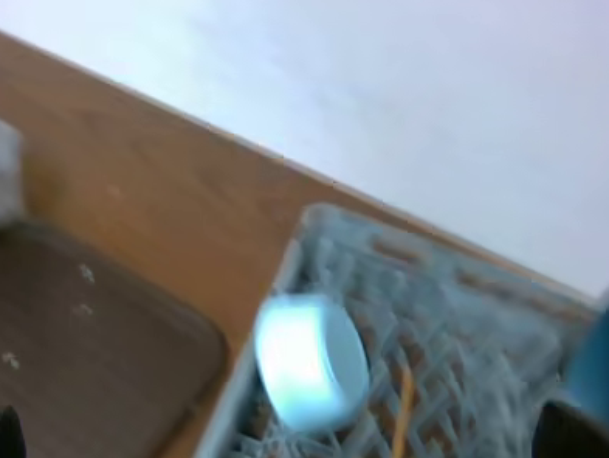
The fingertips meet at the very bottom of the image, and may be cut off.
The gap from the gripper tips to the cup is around 287mm.
